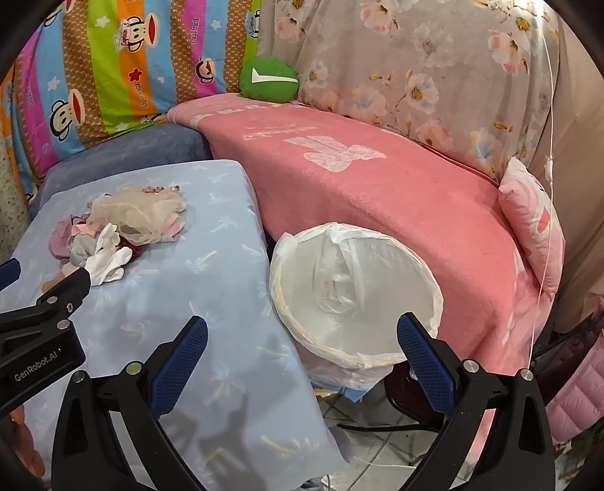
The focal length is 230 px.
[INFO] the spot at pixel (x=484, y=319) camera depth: 12.3in
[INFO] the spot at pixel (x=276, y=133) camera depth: 25.0in
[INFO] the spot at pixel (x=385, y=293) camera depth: 16.8in
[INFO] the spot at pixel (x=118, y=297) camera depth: 9.5in
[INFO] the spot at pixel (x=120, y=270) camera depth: 9.9in
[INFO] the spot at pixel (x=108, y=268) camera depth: 9.5in
